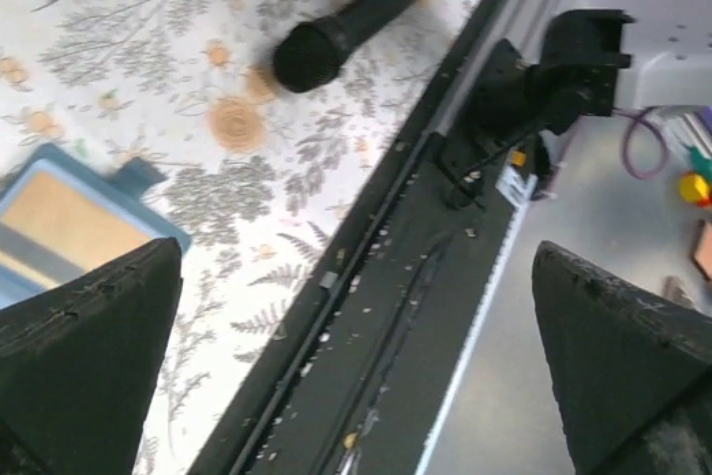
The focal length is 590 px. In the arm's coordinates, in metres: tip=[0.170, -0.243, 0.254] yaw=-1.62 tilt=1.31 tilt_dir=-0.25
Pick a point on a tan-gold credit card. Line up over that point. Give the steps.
Tan-gold credit card: pixel (57, 234)
Spot straight below the gripper: (101, 335)
Error right in the image ≈ -0.035 m
Error up in the image ≈ 0.051 m
Image right, in the arm's axes = (cos(yaw), sin(yaw)) = (cos(-1.62), sin(-1.62)) = (-0.049, -0.999)
Image up, in the arm's axes = (-sin(yaw), cos(yaw)) = (0.999, -0.049)
Move = error right · image right + error up · image up = -0.035 · (-0.049, -0.999) + 0.051 · (0.999, -0.049) = (0.053, 0.032) m
Goal = tip + move = (0.170, -0.243) + (0.053, 0.032) = (0.223, -0.211) m
Length of the move = √(0.053² + 0.032²) = 0.062 m
Lined up before moving (within 0.02 m)? 0.062 ≥ 0.02, so no
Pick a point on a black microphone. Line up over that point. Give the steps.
Black microphone: pixel (311, 55)
Spot straight below the gripper: (101, 335)
Error right in the image ≈ 0.101 m
Error up in the image ≈ 0.199 m
Image right, in the arm's axes = (cos(yaw), sin(yaw)) = (cos(-1.62), sin(-1.62)) = (-0.049, -0.999)
Image up, in the arm's axes = (-sin(yaw), cos(yaw)) = (0.999, -0.049)
Move = error right · image right + error up · image up = 0.101 · (-0.049, -0.999) + 0.199 · (0.999, -0.049) = (0.194, -0.111) m
Goal = tip + move = (0.170, -0.243) + (0.194, -0.111) = (0.364, -0.354) m
Length of the move = √(0.194² + (-0.111)²) = 0.224 m
Lined up before moving (within 0.02 m)? 0.224 ≥ 0.02, so no
